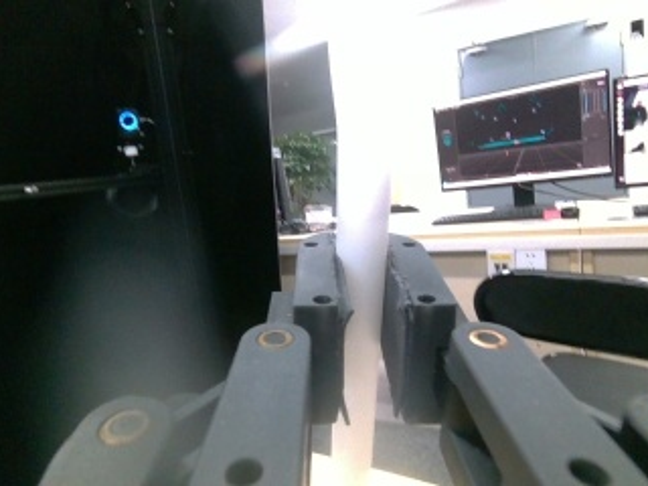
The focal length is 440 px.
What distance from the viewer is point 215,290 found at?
1653 mm

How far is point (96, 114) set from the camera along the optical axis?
149.5cm

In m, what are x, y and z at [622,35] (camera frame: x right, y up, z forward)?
(1.935, 1.346, 2.856)

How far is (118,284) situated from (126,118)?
0.609 meters

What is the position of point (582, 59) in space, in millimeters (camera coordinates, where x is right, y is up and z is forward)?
(1765, 1254, 3011)

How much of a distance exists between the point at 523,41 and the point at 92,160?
9.886 feet

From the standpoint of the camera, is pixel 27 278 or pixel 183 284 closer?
pixel 27 278

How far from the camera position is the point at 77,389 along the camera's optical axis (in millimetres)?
1432

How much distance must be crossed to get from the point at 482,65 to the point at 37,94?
2987mm

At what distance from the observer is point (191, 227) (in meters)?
1.648

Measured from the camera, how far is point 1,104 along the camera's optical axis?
1229 mm

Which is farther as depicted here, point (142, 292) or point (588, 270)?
point (142, 292)

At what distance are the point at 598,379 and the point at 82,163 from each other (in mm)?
1613

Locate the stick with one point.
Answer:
(361,183)

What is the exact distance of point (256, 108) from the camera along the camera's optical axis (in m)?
1.460

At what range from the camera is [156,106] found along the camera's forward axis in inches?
62.33

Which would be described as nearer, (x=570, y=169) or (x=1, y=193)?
(x=1, y=193)

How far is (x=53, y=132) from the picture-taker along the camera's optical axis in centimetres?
135.9
